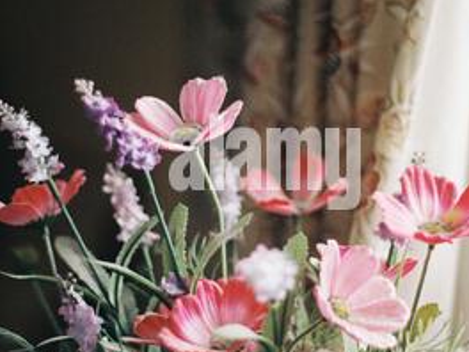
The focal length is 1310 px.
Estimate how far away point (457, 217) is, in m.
0.72
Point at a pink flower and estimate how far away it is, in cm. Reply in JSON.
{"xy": [205, 320], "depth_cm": 68.7}
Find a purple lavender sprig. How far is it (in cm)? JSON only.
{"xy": [118, 130], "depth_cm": 71.1}
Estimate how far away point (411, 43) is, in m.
1.00
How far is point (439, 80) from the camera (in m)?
1.02
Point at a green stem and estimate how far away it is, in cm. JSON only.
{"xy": [217, 210], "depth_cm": 73.4}
